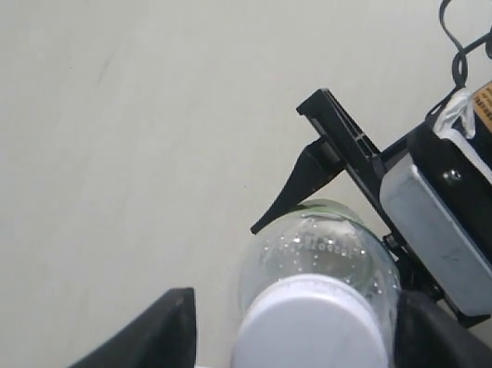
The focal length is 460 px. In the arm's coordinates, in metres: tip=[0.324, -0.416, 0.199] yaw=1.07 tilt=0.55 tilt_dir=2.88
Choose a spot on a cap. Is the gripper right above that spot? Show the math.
Cap: at (308, 362)
Where the gripper would land: (301, 323)
Error right in the picture ≈ 0.001 m
Error up in the picture ≈ -0.011 m
Picture right, in the arm's axes = (cos(yaw), sin(yaw)) = (cos(1.07), sin(1.07)) = (0.480, 0.877)
Picture up, in the arm's axes = (-sin(yaw), cos(yaw)) = (-0.877, 0.480)
Move = error right × picture right + error up × picture up = 0.001 × (0.480, 0.877) + (-0.011) × (-0.877, 0.480) = (0.010, -0.004) m
Goal = tip + move = (0.324, -0.416) + (0.010, -0.004) = (0.334, -0.420) m
Distance to move = √(0.010² + (-0.004)²) = 0.011 m
Lined up (within 0.02 m)? 0.011 < 0.02, so yes
